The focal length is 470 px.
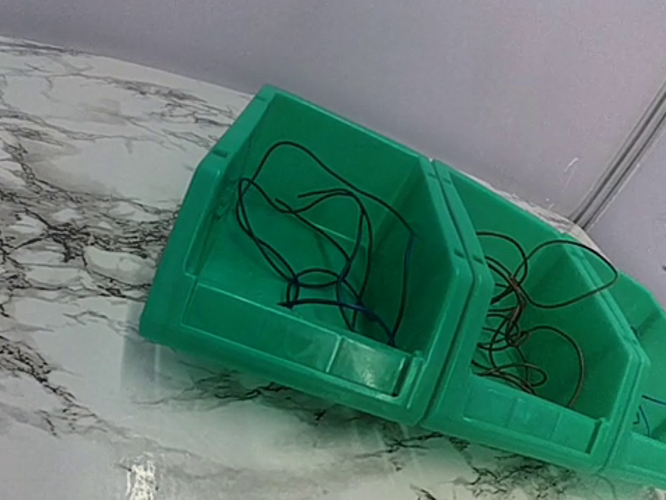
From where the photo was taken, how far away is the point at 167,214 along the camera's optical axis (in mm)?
271

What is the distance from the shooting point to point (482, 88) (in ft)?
2.006

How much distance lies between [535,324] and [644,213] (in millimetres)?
589

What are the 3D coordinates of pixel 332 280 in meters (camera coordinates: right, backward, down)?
(0.000, -0.288, 0.019)

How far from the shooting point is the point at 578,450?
206 millimetres

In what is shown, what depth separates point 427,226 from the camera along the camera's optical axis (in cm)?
24.1

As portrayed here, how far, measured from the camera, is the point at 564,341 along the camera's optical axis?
26.9cm

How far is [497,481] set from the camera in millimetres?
214

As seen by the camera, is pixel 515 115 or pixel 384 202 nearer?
pixel 384 202

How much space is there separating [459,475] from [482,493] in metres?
0.015

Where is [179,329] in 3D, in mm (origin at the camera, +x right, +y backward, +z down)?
(-56, -165, 29)

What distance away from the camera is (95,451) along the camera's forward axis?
0.467 ft

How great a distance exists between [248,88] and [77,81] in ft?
0.712

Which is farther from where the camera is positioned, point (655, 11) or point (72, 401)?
point (655, 11)

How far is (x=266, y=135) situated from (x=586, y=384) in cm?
24.7

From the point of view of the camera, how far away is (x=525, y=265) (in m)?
0.325

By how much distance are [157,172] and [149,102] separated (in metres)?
0.125

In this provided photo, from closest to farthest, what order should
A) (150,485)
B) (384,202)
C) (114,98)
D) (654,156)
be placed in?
(150,485) < (384,202) < (114,98) < (654,156)

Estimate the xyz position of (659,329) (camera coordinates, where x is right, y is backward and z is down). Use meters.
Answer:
(0.267, -0.318, 0.060)

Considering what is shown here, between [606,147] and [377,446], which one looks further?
[606,147]

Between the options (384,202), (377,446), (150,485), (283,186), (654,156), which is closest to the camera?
(150,485)

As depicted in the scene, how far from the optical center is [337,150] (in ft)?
0.990

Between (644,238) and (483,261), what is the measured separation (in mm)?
679
